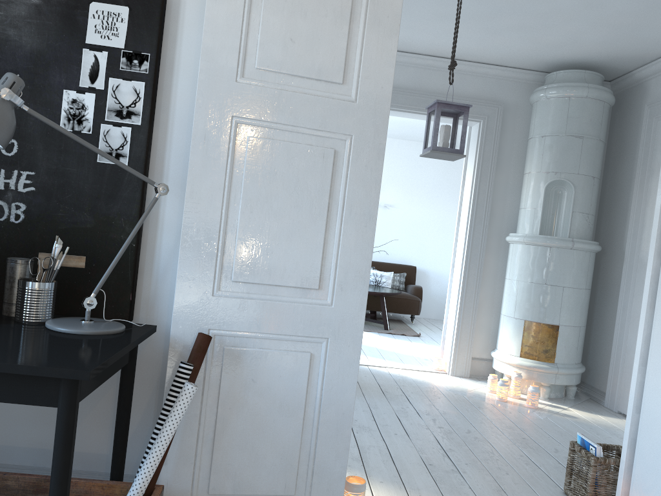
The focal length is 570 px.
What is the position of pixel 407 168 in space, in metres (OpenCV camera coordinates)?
(1.24, -1.43, 9.17)

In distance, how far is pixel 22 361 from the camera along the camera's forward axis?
1.31m

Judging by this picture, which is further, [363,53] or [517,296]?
[517,296]

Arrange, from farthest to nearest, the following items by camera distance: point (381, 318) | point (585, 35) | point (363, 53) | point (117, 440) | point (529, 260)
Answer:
point (381, 318) > point (529, 260) > point (585, 35) > point (363, 53) > point (117, 440)

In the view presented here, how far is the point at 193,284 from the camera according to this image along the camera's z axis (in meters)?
1.91

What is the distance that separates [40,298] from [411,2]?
10.7 feet

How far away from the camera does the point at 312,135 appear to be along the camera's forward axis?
198 cm

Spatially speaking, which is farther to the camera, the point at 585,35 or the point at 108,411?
the point at 585,35

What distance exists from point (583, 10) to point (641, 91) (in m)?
1.44

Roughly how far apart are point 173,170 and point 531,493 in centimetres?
225

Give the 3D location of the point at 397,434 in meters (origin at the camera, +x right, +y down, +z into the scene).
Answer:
(0.40, 1.06, 3.43)

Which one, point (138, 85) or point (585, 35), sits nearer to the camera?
point (138, 85)

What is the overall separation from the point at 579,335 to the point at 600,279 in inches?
27.2

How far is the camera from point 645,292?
2.51 meters

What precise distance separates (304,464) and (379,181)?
3.42ft

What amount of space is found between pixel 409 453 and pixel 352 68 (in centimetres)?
210

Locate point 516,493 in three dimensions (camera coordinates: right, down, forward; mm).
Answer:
(897, 1136, 2765)

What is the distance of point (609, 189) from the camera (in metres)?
5.16

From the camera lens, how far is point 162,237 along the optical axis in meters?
2.06

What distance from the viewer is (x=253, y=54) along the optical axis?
1915 mm

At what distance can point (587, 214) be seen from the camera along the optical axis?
473cm

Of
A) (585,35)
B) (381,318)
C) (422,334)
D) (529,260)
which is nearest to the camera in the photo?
(585,35)

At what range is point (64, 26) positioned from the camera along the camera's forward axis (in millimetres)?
1953
